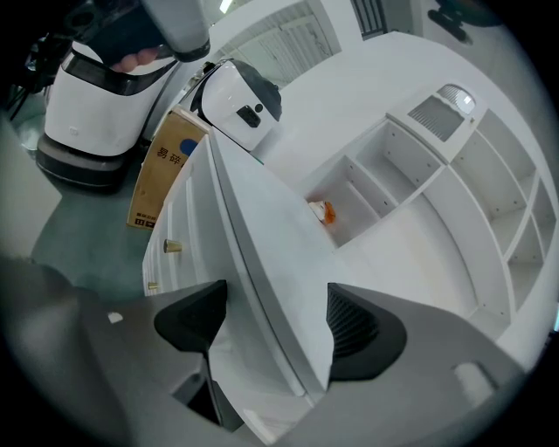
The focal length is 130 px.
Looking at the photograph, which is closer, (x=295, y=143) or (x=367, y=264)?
(x=367, y=264)

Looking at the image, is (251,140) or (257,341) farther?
(251,140)

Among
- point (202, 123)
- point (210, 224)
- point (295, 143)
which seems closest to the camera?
point (210, 224)

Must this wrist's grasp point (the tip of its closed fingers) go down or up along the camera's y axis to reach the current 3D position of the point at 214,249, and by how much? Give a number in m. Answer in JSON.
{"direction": "up", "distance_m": 0.030}

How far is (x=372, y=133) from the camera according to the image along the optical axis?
367mm

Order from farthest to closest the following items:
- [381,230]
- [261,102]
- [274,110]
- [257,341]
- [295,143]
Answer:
[295,143] → [274,110] → [261,102] → [381,230] → [257,341]

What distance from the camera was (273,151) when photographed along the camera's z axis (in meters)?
0.891

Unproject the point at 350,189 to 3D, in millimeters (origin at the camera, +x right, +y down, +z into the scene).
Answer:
(351, -156, 586)

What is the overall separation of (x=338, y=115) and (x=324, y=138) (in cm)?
21.3

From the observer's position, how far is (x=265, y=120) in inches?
27.43

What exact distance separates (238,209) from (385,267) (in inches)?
25.17

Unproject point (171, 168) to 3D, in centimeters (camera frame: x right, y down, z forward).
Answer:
(-42.6, -20.8, 42.2)

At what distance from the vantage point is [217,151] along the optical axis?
132mm

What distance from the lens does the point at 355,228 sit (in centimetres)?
54.7

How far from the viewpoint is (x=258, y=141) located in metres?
0.814

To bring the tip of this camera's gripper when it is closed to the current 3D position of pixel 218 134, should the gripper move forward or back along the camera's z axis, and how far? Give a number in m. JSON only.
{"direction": "forward", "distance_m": 0.048}

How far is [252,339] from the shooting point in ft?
0.230

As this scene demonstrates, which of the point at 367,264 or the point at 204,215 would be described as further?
the point at 367,264

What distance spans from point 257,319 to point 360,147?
1.896 feet

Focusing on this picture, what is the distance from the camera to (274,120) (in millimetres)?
732

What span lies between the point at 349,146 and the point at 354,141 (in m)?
0.025

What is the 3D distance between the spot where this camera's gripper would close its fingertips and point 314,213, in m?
0.401

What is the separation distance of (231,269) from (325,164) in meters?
0.479

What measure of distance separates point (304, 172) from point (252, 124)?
428 millimetres

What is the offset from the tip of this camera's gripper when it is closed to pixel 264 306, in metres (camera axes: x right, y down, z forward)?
(-0.002, 0.003, -0.029)

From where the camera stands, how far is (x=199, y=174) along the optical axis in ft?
0.433

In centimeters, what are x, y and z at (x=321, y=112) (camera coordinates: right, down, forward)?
(30.6, -77.0, 75.1)
